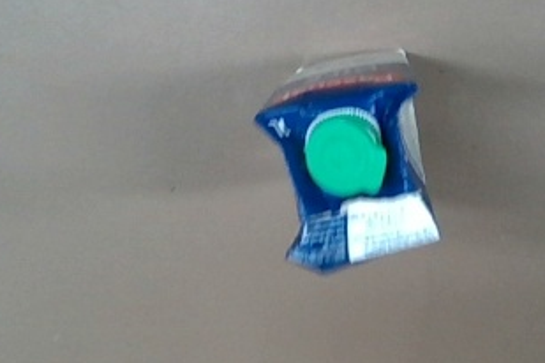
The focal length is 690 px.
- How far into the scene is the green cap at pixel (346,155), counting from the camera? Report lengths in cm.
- Around 27.2 cm.
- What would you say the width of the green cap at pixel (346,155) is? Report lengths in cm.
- About 3.2 cm.
